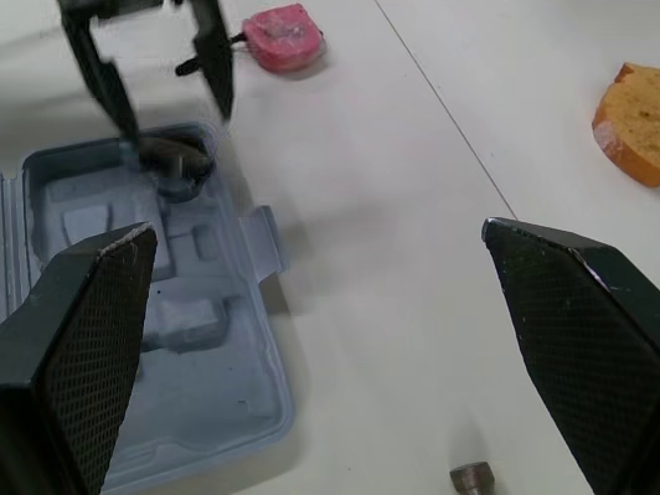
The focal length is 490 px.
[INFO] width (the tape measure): 2.3 in.
